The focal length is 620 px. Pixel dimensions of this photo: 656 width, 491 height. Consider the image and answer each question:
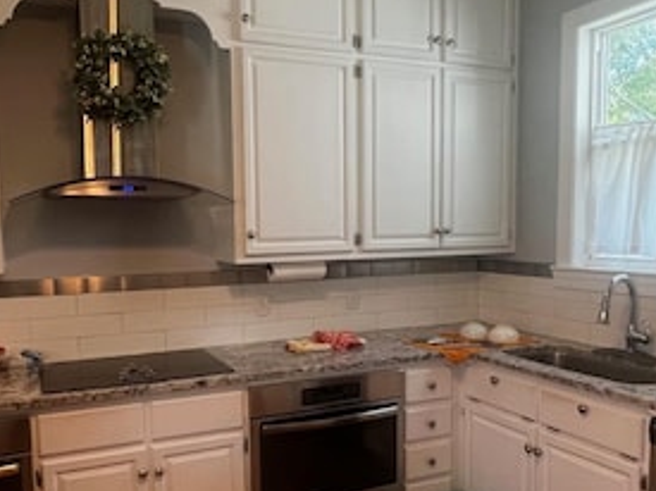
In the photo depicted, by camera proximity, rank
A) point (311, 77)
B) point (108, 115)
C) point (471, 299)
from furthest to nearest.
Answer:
1. point (471, 299)
2. point (311, 77)
3. point (108, 115)

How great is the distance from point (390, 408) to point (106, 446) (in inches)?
49.1

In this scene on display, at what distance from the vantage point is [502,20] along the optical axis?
133 inches

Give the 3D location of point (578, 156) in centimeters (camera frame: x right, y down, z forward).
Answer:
(121, -43, 316)

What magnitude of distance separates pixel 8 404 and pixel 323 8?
6.98 feet

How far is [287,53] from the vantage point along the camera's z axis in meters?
2.81

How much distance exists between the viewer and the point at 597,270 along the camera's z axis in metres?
3.04

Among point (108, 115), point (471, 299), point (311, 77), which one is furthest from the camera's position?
point (471, 299)

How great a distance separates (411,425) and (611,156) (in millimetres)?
1587

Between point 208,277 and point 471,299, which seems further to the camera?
point 471,299

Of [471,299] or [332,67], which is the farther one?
[471,299]

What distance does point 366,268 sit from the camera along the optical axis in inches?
134

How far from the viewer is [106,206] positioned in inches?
109

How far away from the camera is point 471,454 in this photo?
2.95 m

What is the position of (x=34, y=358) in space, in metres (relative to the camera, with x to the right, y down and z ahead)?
(-1.25, 0.49, 2.51)

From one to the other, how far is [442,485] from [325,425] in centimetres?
77

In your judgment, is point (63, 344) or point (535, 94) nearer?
point (63, 344)

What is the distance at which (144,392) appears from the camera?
7.52 feet

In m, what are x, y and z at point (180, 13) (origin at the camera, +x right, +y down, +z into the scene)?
(-0.64, -0.98, 2.65)

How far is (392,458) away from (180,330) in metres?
1.16

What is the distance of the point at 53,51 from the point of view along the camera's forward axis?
263 centimetres

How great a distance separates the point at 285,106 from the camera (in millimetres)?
2814

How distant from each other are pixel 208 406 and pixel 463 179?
5.83 ft
